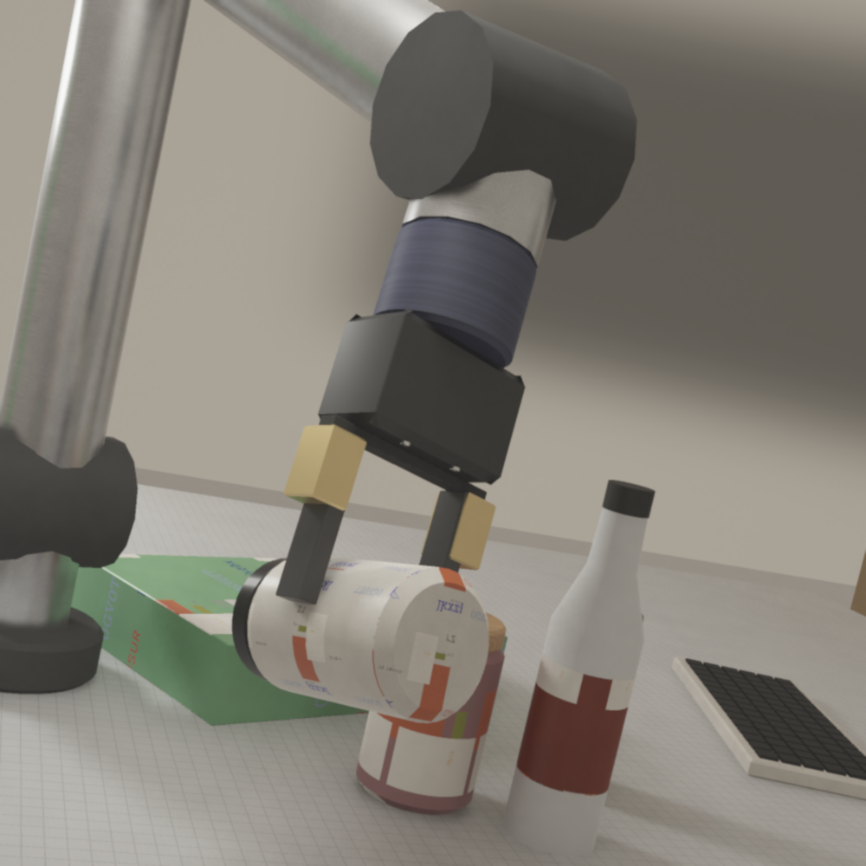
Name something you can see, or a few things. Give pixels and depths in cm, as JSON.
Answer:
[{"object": "jar", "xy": [368, 637], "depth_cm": 54.1}]

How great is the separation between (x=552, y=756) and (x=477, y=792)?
0.10 metres

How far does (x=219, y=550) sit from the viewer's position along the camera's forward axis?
1407 millimetres

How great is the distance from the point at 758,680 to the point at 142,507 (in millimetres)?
744

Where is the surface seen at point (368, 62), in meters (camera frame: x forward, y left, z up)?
(0.682, 0.034, 0.198)

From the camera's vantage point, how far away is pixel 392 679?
0.54 meters

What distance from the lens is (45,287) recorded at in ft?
2.78

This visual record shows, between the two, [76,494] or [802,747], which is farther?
[802,747]

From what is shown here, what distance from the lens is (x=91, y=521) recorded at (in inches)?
34.36

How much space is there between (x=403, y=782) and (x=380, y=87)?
0.42 m

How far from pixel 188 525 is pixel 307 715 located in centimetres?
60.8

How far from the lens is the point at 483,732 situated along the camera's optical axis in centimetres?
81.6

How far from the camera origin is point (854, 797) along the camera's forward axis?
3.384ft

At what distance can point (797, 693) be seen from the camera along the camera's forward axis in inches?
50.05

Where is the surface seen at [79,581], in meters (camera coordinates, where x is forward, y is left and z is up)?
(1.021, 0.283, -0.119)

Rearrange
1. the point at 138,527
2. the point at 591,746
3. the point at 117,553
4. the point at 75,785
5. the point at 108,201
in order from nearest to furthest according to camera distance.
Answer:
the point at 75,785, the point at 591,746, the point at 108,201, the point at 117,553, the point at 138,527

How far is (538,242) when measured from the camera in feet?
2.10

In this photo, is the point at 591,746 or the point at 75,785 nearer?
the point at 75,785
